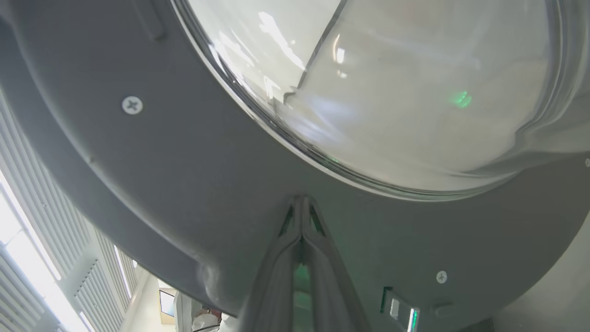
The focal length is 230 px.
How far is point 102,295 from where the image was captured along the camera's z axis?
2.090 meters

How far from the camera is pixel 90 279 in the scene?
195.1 cm

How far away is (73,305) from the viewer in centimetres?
182.7

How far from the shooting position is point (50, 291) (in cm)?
161.8

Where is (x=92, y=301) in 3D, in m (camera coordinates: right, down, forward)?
(-1.862, 1.260, 2.007)

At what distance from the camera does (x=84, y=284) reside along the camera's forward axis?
1.900m

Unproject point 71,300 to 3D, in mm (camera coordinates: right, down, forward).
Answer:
(-1862, 1134, 1798)

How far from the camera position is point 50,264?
5.209 ft

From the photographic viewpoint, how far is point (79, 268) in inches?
72.20

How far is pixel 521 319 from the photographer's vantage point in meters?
0.355

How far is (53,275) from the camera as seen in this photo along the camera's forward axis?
1.623 metres

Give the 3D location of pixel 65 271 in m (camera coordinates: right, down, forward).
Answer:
(-1.820, 0.842, 1.718)
